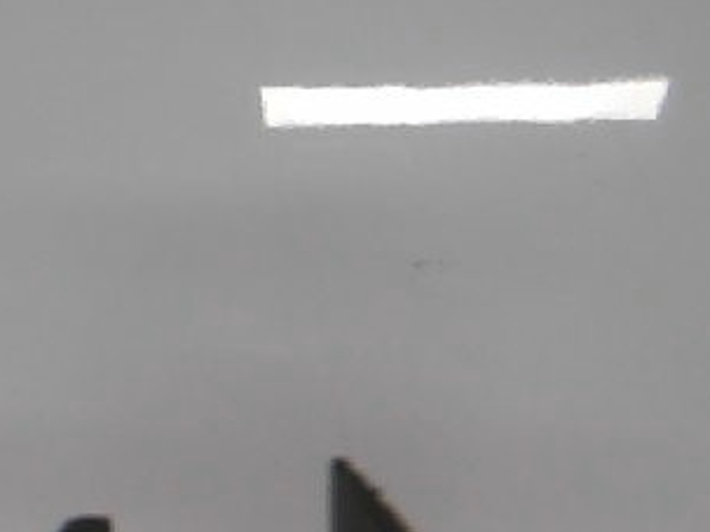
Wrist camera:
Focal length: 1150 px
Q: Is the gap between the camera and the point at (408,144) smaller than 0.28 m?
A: no
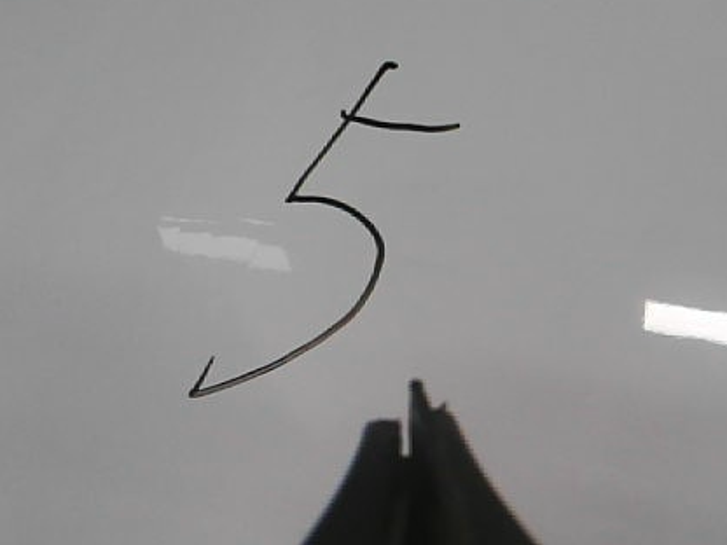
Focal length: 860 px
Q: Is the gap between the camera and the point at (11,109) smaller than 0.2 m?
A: no
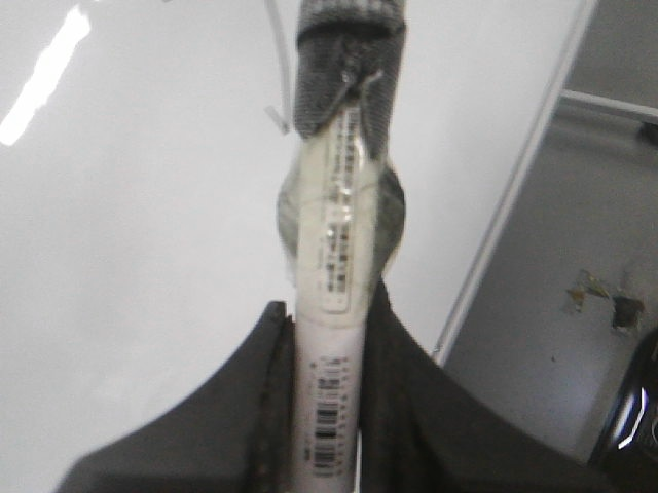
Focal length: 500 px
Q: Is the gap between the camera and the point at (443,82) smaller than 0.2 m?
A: no
